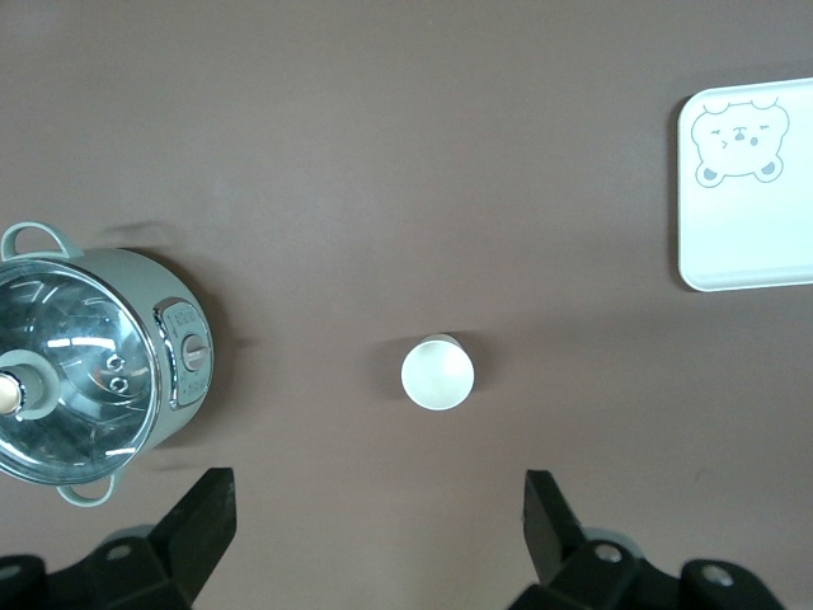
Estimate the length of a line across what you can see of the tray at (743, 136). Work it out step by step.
True size ≈ 22.1 cm
Opposite edges: (745, 85), (745, 287)
Size in pixels = 287 - 85 = 202 px
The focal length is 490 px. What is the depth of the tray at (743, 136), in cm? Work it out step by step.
Distance = focal length × true size / size in pixels = 490 × 22.1 / 202 = 53.6 cm
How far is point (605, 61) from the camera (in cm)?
54.1
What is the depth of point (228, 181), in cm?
59.1
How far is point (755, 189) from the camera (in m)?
0.55
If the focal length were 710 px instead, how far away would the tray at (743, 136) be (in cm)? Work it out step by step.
Distance = focal length × true size / size in pixels = 710 × 22.1 / 202 = 77.7 cm
